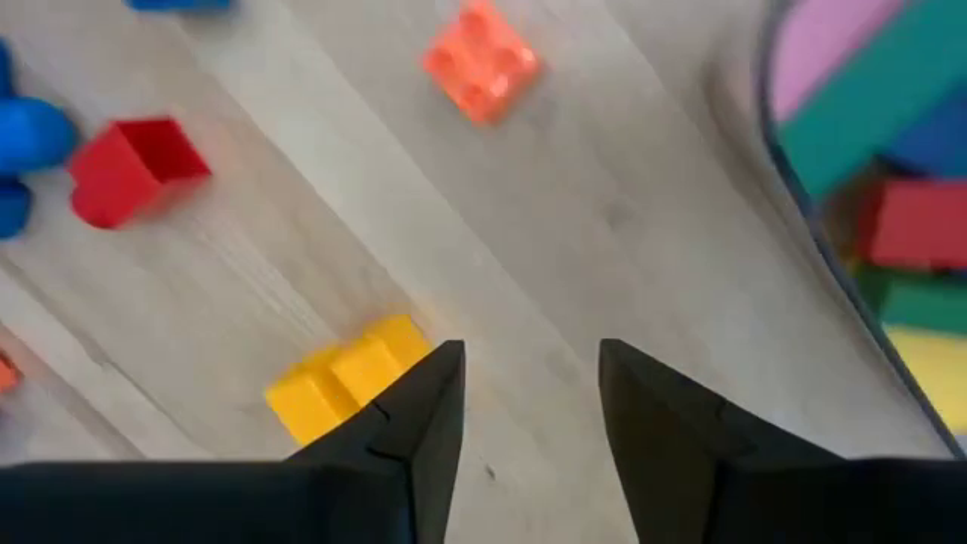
<question>A vertical partition drawn in the image halfway between the long green block at column 908, row 67 and the red block at column 139, row 166 splits the picture in two. Which part holds the long green block at column 908, row 67: left or right?</question>
<answer>right</answer>
<question>By the rule that equal-sized things look smaller with distance, which of two equal-sized objects at these positions would seem smallest, the red block at column 139, row 166 or the long green block at column 908, row 67?</question>
<answer>the red block</answer>
<question>To widen the gap between the red block at column 139, row 166 and the long green block at column 908, row 67, which way in the picture should the red block at column 139, row 166 be slid, left or right?</question>
<answer>left</answer>
<question>Ranked by vertical place in the image, with rank 1 nearest the top edge, which of the red block at column 139, row 166 or the long green block at column 908, row 67 has the lower-numbered rank?</question>
<answer>the long green block</answer>
<question>If you slide a sheet of paper up over the printed photo from its bottom edge, which of the long green block at column 908, row 67 or the red block at column 139, row 166 gets hidden first?</question>
<answer>the red block</answer>
